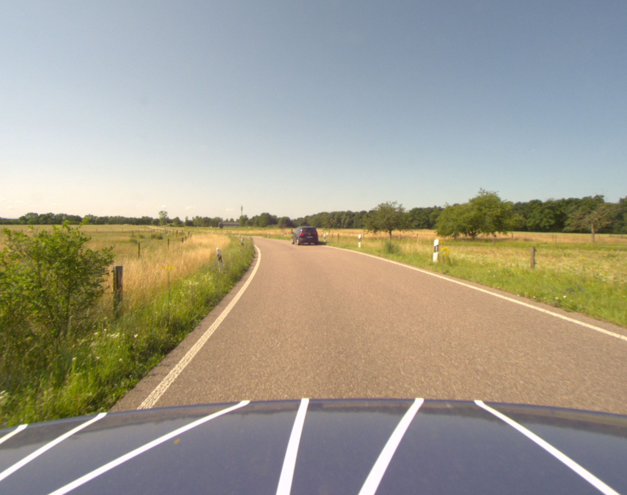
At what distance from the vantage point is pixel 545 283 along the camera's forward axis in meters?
8.56

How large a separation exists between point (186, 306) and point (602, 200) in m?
53.3

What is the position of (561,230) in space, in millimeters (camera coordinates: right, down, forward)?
(33096, -2372, 45582)

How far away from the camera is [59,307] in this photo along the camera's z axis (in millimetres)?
4748

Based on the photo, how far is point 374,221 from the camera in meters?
61.7

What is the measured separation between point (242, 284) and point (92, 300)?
498 cm

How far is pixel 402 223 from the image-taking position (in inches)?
2358

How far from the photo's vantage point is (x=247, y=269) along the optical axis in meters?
13.2

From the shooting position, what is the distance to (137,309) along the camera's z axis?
692 cm

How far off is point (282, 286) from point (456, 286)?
463 cm

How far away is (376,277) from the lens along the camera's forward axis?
10.6m

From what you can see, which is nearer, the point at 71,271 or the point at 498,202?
the point at 71,271

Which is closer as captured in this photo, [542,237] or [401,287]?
[401,287]

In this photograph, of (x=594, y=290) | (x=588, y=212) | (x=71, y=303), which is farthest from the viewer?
(x=588, y=212)

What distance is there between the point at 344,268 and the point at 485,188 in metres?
44.1

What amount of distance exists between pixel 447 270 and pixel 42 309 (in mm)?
10251

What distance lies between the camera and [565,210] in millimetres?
44843

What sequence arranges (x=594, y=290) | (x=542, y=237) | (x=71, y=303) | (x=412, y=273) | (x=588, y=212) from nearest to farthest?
(x=71, y=303), (x=594, y=290), (x=412, y=273), (x=588, y=212), (x=542, y=237)

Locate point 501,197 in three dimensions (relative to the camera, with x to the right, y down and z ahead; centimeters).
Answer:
(2685, -718, 4839)

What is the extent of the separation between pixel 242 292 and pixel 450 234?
53409 mm

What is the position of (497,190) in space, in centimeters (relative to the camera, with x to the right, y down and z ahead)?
(2675, -827, 4900)

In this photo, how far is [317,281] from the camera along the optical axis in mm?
10160

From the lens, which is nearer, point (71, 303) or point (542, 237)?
point (71, 303)
